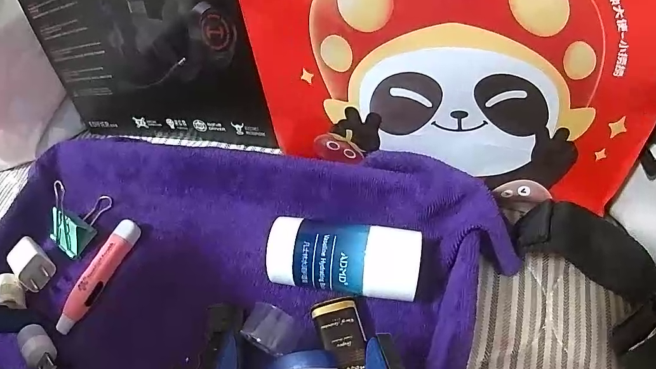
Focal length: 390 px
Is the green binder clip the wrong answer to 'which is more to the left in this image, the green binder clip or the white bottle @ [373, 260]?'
No.
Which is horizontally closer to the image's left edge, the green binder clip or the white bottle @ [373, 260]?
The green binder clip.
